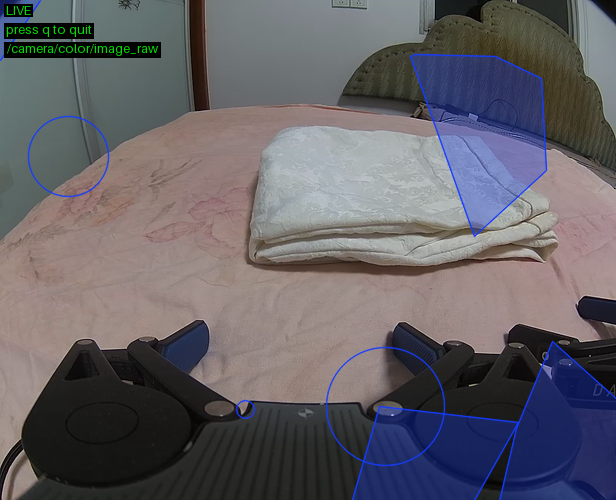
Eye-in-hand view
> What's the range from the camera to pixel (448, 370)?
7.7 centimetres
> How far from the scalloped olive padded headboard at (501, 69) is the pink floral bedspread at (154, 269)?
163.9 centimetres
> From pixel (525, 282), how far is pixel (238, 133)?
44.1 centimetres
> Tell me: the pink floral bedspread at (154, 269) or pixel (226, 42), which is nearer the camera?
The pink floral bedspread at (154, 269)
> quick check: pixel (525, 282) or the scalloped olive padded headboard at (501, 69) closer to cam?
Pixel (525, 282)
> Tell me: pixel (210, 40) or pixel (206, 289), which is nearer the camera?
Pixel (206, 289)
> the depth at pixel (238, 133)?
43.7 centimetres
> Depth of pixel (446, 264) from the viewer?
19.5 centimetres
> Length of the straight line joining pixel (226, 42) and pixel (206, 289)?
150.7 centimetres
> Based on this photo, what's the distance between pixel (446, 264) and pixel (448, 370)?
13.6 centimetres
